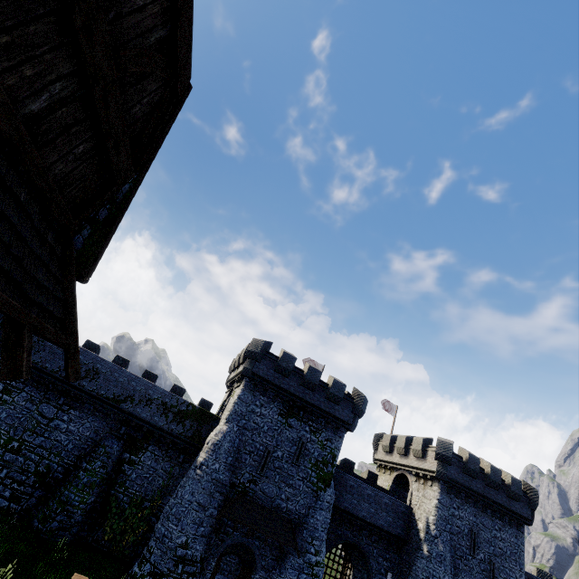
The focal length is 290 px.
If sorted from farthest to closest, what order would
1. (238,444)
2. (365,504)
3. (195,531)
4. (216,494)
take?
(365,504) > (238,444) > (216,494) > (195,531)

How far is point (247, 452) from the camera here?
2181 cm

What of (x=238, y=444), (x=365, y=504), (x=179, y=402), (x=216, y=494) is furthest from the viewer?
(x=365, y=504)

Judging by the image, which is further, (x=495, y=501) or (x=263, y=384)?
(x=495, y=501)

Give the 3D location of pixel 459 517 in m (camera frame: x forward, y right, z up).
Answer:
(25.28, 14.81, -19.87)

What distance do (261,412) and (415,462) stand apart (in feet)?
57.6

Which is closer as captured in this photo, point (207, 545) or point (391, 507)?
point (207, 545)

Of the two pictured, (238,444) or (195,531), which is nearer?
(195,531)

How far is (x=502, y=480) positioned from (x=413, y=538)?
33.8ft

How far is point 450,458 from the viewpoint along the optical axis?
85.8 feet

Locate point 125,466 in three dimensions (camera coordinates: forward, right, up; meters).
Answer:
(21.59, -12.25, -13.19)

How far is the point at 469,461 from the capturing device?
26562 millimetres

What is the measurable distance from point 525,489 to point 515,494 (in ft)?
7.51

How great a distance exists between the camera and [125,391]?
22969 millimetres

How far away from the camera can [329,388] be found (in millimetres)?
24922

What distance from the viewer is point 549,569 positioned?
71500mm

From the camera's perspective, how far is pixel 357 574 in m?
25.6

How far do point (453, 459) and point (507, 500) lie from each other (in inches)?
252

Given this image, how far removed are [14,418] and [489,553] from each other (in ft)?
130

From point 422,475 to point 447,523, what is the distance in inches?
147

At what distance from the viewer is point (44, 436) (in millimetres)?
20750

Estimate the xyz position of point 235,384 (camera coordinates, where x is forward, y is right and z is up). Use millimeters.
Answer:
(27469, -5107, -8970)

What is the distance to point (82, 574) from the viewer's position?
16.1m
